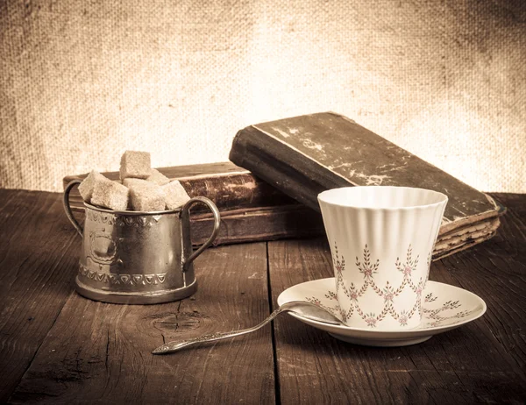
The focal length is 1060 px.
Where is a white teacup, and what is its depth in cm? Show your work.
Position in the image: (381, 251)
Opposite edges: (380, 330), (383, 186)
Apparent span = √((383 - 380)² + (330 - 186)²) = 144 px
Actual span ≈ 8.9 cm
Distance from the camera = focal length · actual span / apparent span = 1060 · 8.9 / 144 = 65.5 cm
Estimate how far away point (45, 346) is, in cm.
66.7
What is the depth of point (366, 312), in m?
0.663
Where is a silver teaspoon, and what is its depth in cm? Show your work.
Position in the image: (285, 308)
Opposite edges: (152, 351), (330, 313)
Apparent span = √((330 - 152)² + (351 - 313)²) = 182 px
Actual span ≈ 11.7 cm
Distance from the camera = focal length · actual span / apparent span = 1060 · 11.7 / 182 = 68.1 cm
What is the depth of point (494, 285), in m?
0.796
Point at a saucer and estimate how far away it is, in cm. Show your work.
Position in the image: (432, 323)
Opposite edges: (278, 303), (479, 316)
Apparent span = √((479 - 278)² + (316 - 303)²) = 201 px
Actual span ≈ 13.0 cm
Distance from the camera = focal length · actual span / apparent span = 1060 · 13.0 / 201 = 68.6 cm
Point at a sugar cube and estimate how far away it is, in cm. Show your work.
Position in the image: (110, 195)
Opposite edges: (93, 186), (127, 204)
Apparent span = √((127 - 93)² + (204 - 186)²) = 38 px
Actual span ≈ 2.7 cm
Distance from the camera = focal length · actual span / apparent span = 1060 · 2.7 / 38 = 75.3 cm
